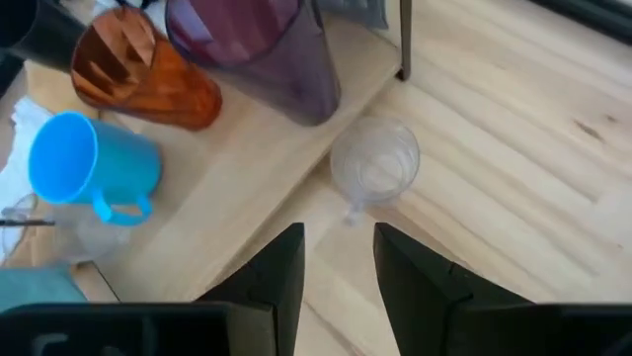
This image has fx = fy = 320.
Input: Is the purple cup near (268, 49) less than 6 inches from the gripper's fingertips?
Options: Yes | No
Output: Yes
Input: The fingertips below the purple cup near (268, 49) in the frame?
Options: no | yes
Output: yes
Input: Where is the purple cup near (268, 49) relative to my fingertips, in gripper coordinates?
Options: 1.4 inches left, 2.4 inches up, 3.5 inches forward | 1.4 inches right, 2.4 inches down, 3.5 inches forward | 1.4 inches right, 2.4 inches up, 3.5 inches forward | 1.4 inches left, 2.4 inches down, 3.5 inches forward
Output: 1.4 inches left, 2.4 inches up, 3.5 inches forward
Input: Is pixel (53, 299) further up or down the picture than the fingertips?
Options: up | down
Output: down
